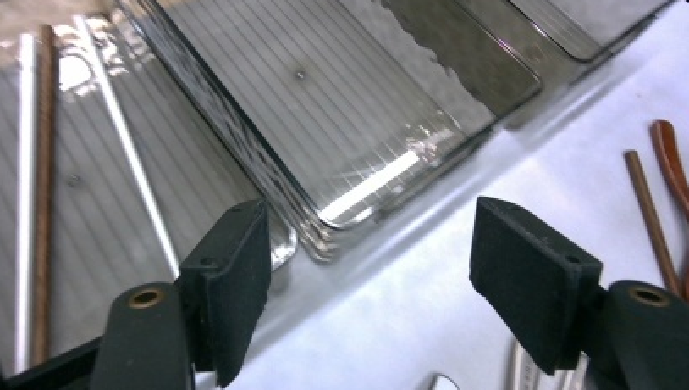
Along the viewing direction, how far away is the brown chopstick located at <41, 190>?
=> 8.5 in or so.
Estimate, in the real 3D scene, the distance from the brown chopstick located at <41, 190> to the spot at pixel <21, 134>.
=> Approximately 1.7 in.
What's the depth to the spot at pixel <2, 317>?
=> It's about 7.5 in away.
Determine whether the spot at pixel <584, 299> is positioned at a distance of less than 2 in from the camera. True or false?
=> False.
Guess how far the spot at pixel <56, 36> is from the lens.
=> 10.3 in.
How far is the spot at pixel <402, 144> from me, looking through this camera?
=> 10.5 in, roughly.
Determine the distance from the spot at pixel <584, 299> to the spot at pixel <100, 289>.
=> Around 8.9 in.
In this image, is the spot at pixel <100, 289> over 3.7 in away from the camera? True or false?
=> True.
